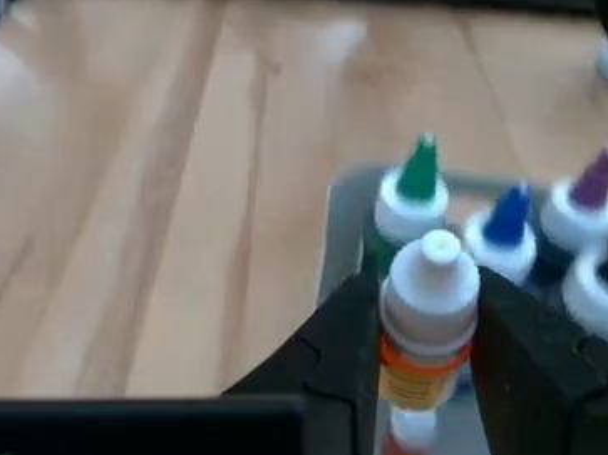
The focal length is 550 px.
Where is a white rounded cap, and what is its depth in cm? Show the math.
Location: (412, 425)
Opposite edges: (388, 427), (435, 431)
Span in pixels = √((435 − 388)² + (431 − 427)²) = 47 px
Real span ≈ 1.8 cm
Distance from the camera = focal length × real span ÷ span in pixels = 550 × 1.8 ÷ 47 = 21.1 cm
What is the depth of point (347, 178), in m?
0.237
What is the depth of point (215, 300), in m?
0.277
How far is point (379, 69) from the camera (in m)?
0.472
